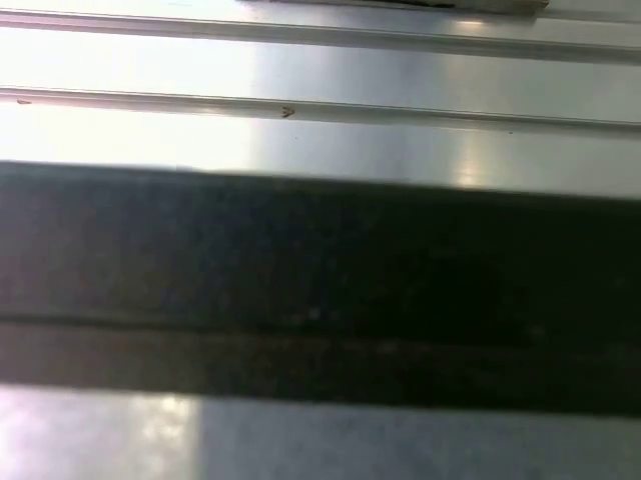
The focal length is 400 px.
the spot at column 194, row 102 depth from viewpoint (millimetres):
200
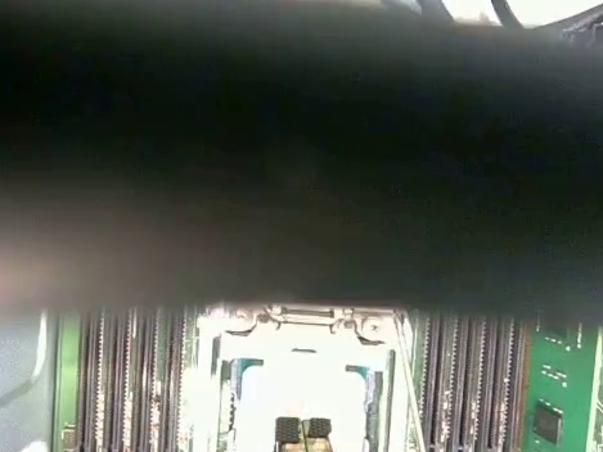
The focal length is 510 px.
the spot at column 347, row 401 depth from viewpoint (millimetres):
175
